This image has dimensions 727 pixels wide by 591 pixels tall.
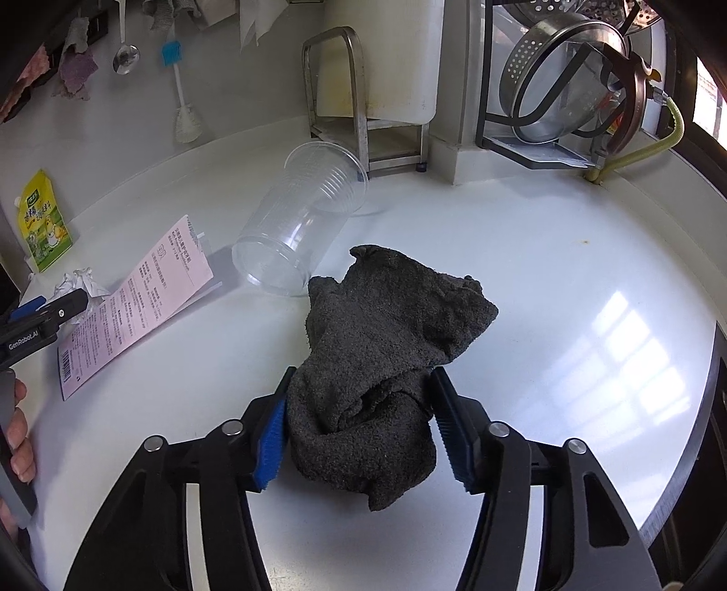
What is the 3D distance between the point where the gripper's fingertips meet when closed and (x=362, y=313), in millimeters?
35

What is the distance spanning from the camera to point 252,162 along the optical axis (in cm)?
33.7

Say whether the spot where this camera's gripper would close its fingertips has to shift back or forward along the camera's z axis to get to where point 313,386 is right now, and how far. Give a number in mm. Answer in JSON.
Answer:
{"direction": "back", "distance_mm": 32}

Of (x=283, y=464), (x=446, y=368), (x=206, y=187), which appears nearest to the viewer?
(x=283, y=464)

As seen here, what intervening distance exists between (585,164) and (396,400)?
336 mm

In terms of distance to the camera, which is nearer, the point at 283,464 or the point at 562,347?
the point at 283,464

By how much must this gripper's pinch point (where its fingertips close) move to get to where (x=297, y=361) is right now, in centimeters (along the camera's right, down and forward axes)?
(-3.7, -1.0, 1.3)

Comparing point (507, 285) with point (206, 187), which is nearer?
point (507, 285)

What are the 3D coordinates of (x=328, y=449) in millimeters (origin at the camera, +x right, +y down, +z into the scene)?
(-12, 45, 82)

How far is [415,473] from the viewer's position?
3.28 inches

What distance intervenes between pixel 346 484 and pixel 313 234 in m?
0.13

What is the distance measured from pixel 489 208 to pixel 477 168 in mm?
59

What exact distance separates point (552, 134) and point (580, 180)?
153 mm

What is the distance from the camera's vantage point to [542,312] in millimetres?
156

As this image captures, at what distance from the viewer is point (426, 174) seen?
10.88 inches

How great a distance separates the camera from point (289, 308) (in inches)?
6.49

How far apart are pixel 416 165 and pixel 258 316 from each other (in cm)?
23.6

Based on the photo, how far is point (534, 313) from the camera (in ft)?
0.51

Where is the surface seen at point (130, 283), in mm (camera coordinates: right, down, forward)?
(-177, -20, 155)

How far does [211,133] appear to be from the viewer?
0.33 metres

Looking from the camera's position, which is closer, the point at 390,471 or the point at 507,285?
the point at 390,471

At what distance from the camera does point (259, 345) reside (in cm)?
14.9

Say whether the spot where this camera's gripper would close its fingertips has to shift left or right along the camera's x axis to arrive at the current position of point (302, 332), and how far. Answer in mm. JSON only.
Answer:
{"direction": "left", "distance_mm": 36}

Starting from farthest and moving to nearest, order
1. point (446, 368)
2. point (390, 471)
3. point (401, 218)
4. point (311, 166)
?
point (401, 218)
point (311, 166)
point (446, 368)
point (390, 471)

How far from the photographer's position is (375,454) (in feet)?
0.27

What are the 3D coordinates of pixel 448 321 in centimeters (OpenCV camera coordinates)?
(3.8, 0.5, 12.5)

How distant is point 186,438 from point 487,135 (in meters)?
0.35
